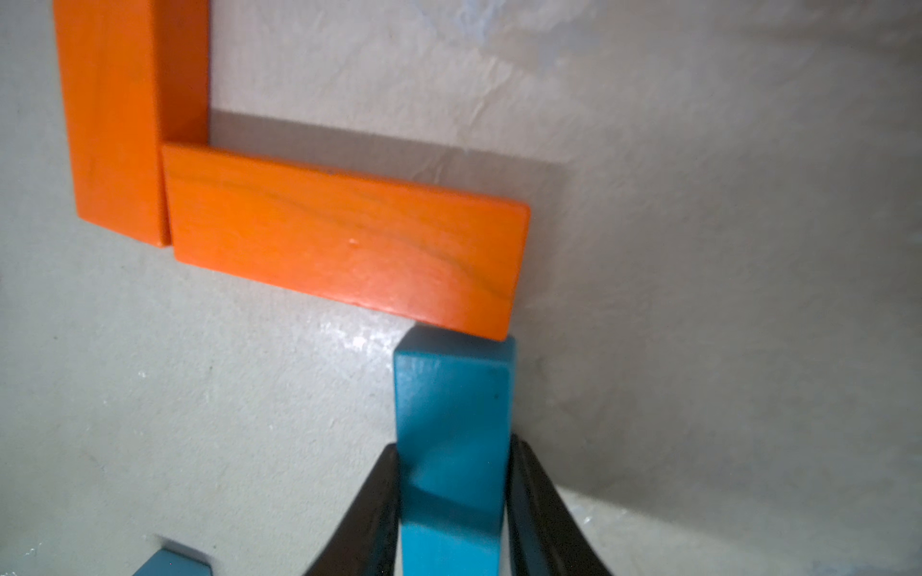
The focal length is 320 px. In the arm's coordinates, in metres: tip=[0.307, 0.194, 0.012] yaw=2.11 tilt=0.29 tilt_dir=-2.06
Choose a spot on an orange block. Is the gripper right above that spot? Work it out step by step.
Orange block: at (414, 250)
Spot straight below the gripper: (457, 471)
Gap right in the picture ≈ -0.008 m
Gap up in the picture ≈ 0.062 m
Picture right, in the arm's axes = (cos(yaw), sin(yaw)) = (cos(2.11), sin(2.11)) = (-0.513, 0.858)
Picture up, in the arm's axes = (-sin(yaw), cos(yaw)) = (-0.858, -0.513)
Move = gap right · picture right + gap up · picture up = -0.008 · (-0.513, 0.858) + 0.062 · (-0.858, -0.513) = (-0.049, -0.039) m
Goal = tip + move = (0.307, 0.194) + (-0.049, -0.039) = (0.258, 0.155) m
Length of the move = √((-0.049)² + (-0.039)²) = 0.063 m
Lined up (within 0.02 m)? 0.063 ≥ 0.02, so no
